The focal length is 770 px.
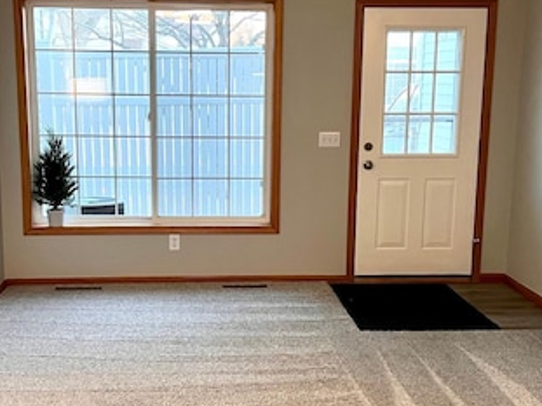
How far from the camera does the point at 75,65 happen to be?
5391mm

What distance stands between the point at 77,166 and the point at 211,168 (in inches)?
37.9

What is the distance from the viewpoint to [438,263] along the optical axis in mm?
5789

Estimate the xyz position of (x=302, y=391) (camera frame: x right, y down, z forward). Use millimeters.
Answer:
(147, 885, 3587)

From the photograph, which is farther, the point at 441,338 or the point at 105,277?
the point at 105,277

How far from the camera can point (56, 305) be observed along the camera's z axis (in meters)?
4.93

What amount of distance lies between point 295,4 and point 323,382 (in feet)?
9.14

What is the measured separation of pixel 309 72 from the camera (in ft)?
17.9

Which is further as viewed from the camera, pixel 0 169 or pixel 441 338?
pixel 0 169

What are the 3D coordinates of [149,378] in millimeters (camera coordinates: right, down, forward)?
(-596, 860, 3707)

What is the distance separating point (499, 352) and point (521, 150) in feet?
6.22

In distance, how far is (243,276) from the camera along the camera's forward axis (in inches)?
222

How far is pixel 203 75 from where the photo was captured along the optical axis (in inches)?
216

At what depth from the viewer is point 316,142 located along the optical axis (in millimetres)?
5533

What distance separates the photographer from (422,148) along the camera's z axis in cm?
565

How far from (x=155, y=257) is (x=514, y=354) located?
2595mm

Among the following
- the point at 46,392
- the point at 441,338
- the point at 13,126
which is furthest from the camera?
the point at 13,126

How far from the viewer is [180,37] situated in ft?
17.8

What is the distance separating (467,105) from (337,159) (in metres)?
1.01

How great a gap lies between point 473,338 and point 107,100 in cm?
294

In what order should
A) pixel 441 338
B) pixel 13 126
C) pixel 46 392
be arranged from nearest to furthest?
pixel 46 392, pixel 441 338, pixel 13 126

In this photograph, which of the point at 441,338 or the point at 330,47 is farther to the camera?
the point at 330,47

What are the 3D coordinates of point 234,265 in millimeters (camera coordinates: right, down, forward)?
(-270, 461, 5621)
